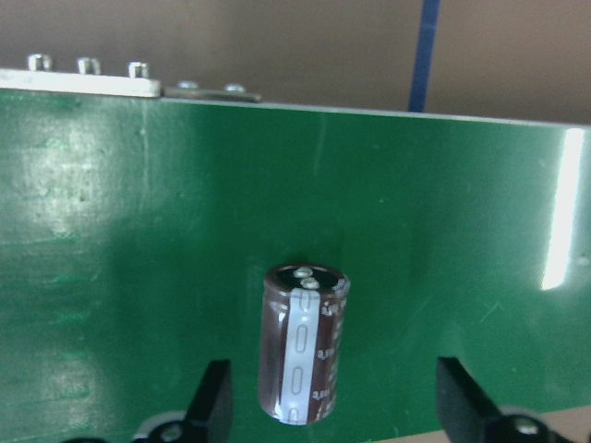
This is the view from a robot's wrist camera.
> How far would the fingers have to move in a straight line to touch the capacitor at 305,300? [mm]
Roughly 36 millimetres
